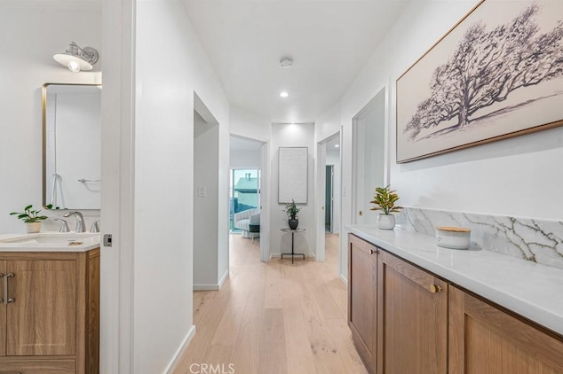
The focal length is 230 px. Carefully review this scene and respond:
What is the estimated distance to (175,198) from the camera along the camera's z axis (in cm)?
160

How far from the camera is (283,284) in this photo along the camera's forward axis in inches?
119

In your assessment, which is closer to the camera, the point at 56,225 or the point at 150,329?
the point at 150,329

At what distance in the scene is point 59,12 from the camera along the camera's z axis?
172cm

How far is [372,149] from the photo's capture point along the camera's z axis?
3.16m

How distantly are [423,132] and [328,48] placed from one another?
4.07 ft

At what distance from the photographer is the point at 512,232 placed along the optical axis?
2.98 feet

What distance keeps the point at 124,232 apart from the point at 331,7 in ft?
6.35

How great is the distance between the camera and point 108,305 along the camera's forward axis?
1.08 meters

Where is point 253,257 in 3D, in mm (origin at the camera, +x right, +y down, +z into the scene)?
(-522, 1318, 4331)

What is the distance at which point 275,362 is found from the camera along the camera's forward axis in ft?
5.28

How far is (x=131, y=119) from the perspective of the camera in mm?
1107

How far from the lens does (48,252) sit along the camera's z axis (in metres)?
1.17

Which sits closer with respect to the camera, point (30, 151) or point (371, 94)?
point (30, 151)

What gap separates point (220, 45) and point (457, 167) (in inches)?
82.1

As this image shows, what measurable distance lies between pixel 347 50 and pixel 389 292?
208 cm

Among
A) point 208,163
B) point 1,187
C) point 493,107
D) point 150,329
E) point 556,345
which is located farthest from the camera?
point 208,163

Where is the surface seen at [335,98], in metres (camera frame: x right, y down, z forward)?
(0.77, -1.26, 3.32)

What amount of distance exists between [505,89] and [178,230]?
76.0 inches

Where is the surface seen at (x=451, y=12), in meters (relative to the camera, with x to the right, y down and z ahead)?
(0.92, -0.94, 1.26)

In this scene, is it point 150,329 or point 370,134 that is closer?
point 150,329

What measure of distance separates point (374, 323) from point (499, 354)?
0.81 m

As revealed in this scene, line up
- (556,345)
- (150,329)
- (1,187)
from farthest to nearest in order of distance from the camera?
(1,187), (150,329), (556,345)
